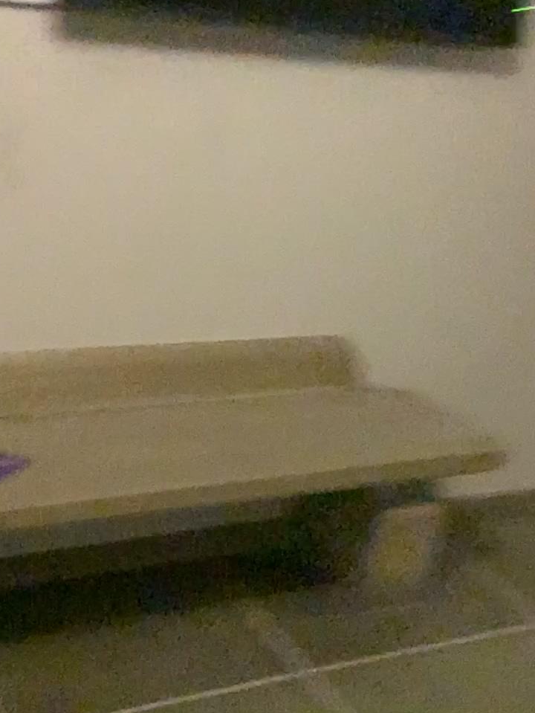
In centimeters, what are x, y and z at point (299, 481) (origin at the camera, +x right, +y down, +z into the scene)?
(7, 28, 270)

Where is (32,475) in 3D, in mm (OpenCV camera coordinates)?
(-496, 251, 2546)

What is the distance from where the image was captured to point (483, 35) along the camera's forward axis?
10.3 feet

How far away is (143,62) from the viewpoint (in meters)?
2.81

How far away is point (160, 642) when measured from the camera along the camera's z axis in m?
2.78

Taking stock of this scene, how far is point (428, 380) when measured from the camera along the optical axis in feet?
11.5

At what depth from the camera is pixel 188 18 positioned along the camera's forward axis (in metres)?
2.78

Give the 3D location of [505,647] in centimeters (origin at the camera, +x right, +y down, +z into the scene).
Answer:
(58, 71, 287)

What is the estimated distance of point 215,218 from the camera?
119 inches

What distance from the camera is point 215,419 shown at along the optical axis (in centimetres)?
292

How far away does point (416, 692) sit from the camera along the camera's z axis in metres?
2.65

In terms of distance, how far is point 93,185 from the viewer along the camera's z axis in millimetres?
2841
